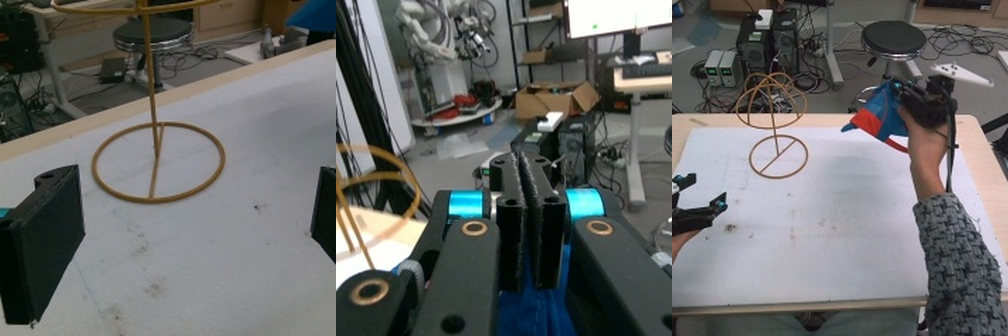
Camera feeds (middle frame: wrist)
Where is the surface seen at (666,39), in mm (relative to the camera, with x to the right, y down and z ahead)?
(1285, -1022, 2504)

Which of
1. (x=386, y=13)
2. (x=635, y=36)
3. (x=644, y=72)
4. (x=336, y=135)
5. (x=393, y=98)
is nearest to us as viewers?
(x=336, y=135)

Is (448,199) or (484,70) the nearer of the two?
(448,199)

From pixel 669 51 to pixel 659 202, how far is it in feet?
2.534

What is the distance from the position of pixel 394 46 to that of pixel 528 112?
143.7cm

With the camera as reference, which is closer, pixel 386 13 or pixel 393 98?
pixel 393 98

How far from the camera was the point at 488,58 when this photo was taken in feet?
11.107

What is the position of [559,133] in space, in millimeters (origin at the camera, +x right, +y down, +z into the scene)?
(302, -188, 1727)

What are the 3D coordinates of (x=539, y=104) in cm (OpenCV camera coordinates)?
(29.9, -54.7, 266.7)

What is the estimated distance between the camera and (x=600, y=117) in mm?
2706

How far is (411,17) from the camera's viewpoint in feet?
8.573

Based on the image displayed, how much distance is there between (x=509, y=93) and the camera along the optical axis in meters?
3.313

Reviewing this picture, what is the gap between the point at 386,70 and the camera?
217.6cm

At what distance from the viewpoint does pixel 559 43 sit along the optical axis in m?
3.158

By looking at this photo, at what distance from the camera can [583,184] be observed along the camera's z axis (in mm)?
1795

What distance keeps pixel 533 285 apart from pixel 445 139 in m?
2.765

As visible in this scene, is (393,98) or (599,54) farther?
(599,54)

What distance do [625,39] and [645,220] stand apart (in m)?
0.888

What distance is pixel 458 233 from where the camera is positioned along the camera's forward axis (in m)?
0.068

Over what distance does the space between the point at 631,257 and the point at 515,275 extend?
0.114 ft

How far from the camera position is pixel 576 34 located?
5.079 ft

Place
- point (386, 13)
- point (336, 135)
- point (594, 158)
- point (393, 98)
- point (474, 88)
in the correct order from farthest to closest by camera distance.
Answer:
point (474, 88) > point (386, 13) > point (393, 98) > point (594, 158) > point (336, 135)

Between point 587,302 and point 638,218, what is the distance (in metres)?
1.581
